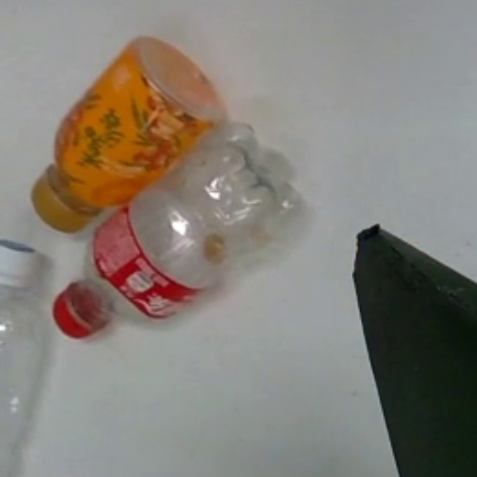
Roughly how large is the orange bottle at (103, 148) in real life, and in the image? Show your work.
True span ~ 12.2 cm
Edges: (36, 209), (195, 65)
Span in the image = sqrt((195 - 36)**2 + (209 - 65)**2) = 215 px
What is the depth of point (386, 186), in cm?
35.0
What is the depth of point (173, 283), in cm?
35.7
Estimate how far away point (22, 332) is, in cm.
44.2
